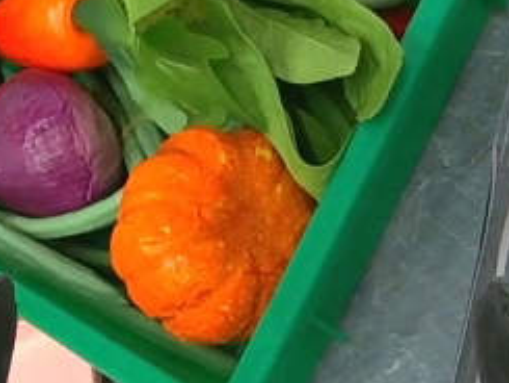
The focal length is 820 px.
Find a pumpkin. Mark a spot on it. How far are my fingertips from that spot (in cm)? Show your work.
Where the fingertips would meet: pixel (240, 299), depth ≈ 14.9 cm
Pumpkin: pixel (217, 211), depth ≈ 27.5 cm
Forward = object depth − fingertip depth = 27.5 − 14.9 = 12.6 cm
Right of the fingertips ≈ -1.0 cm
Down from the fingertips ≈ -1.5 cm
Straight-line distance = √(forward² + right² + down²) = √(12.6² + (-1.0)² + (-1.5)²) = 12.7 cm
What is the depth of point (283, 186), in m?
0.29
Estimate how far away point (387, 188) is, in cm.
30.8
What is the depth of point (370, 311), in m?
0.32
